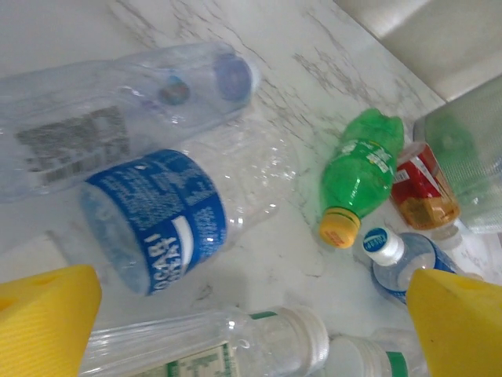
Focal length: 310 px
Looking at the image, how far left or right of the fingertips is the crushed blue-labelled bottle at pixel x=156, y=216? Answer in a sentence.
My estimate is 4.0 cm left.
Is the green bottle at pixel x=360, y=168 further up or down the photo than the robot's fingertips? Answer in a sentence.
The green bottle at pixel x=360, y=168 is further up in the photo.
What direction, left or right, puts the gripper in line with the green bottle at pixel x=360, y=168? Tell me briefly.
Right, no doubt.
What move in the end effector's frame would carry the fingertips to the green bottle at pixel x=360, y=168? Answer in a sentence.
Move 9.1 cm right, 4.3 cm down and 17.0 cm forward.
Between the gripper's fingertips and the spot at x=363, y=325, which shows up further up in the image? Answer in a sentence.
The gripper's fingertips are further up in the image.
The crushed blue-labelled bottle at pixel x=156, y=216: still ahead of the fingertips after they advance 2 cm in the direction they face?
yes
